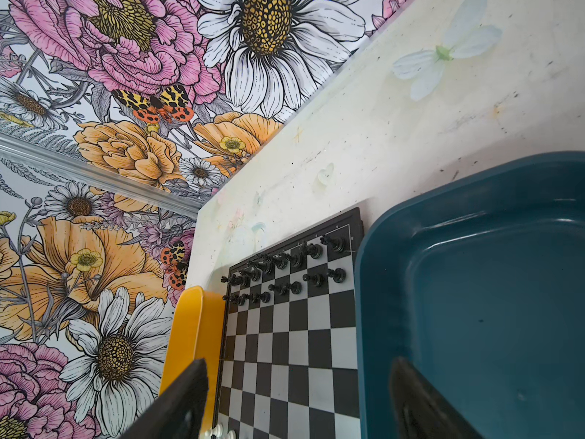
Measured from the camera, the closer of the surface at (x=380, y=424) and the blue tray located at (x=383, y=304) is the surface at (x=380, y=424).
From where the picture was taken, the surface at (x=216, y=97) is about 529 mm away.
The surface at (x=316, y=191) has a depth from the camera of 388 mm.
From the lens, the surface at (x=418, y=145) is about 272 mm away.
